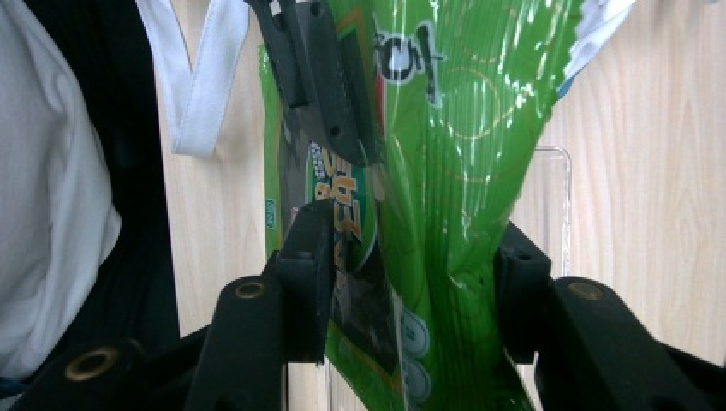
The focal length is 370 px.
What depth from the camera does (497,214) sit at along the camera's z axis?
0.230 ft

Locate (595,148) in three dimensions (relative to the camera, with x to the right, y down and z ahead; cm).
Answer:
(19.2, -4.8, 30.3)

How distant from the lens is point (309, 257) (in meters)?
0.076

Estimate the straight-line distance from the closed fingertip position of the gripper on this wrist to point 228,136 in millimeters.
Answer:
219

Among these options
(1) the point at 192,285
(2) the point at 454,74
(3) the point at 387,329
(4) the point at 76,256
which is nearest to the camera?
(2) the point at 454,74

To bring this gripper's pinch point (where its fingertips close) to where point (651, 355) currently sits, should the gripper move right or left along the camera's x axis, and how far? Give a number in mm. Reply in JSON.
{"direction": "right", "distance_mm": 35}

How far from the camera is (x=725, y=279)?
12.55 inches

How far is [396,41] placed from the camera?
0.209 ft

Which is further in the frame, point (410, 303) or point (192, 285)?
point (192, 285)

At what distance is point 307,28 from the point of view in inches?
3.32

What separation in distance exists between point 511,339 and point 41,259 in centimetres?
37.6

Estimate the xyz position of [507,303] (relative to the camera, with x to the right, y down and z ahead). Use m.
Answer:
(0.031, 0.020, 0.078)

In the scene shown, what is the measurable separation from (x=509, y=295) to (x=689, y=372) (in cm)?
3.0

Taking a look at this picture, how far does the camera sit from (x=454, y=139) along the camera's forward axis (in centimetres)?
6.6

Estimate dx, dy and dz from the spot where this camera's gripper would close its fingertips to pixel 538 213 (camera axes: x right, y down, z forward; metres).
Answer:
(0.137, -0.003, 0.194)

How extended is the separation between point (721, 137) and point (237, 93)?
1.304 ft

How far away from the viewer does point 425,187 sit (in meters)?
0.070

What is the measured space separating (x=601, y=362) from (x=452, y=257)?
0.028m

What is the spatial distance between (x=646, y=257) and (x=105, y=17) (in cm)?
51.7

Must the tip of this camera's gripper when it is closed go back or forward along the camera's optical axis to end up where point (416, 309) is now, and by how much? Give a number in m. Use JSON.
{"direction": "back", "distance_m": 0.039}

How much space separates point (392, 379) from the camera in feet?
0.296

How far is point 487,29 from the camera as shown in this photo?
0.202ft

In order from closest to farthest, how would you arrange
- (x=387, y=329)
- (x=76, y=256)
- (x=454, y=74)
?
(x=454, y=74), (x=387, y=329), (x=76, y=256)

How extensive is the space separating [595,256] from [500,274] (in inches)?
11.43

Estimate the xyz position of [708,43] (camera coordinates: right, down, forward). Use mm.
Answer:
(281, -132, 300)

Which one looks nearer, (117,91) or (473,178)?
(473,178)
